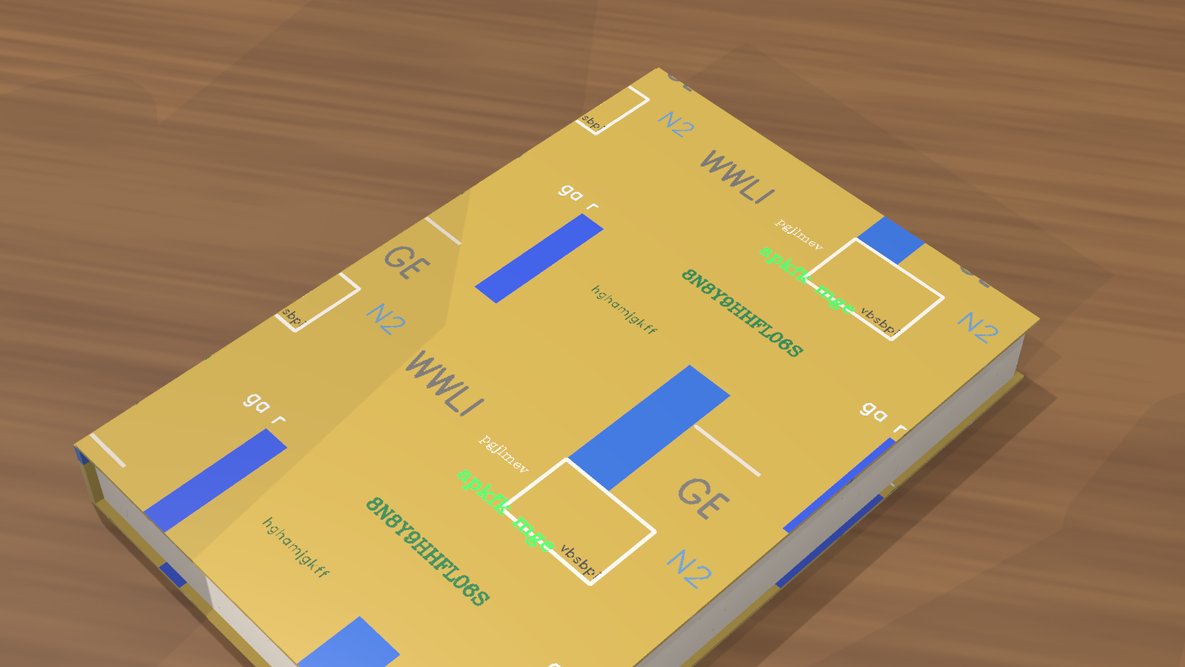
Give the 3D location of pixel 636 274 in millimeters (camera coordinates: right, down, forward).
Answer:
(10, -13, 416)

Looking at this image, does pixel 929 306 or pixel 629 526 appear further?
pixel 929 306

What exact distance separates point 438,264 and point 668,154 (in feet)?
0.208

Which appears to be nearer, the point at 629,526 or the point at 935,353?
the point at 629,526

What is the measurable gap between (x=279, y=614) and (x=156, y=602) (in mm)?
39

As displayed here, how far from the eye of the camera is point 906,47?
1.642ft

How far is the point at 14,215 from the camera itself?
0.455 meters

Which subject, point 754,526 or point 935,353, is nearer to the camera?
point 754,526

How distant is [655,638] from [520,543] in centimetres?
3.4

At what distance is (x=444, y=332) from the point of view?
1.327 ft

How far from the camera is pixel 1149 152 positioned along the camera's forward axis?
1.556ft

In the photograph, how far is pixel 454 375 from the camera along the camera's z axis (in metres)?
0.396

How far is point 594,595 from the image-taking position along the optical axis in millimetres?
360

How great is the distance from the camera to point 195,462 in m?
0.380

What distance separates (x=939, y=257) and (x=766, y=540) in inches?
3.50

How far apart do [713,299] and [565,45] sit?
0.117m

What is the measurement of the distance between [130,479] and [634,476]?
0.101 m

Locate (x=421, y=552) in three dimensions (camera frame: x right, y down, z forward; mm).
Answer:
(-33, 43, 366)

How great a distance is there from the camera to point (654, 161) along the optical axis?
0.441 meters

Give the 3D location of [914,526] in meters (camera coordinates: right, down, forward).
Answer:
(0.068, 0.041, 0.396)

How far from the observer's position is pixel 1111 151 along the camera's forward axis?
47.5 centimetres
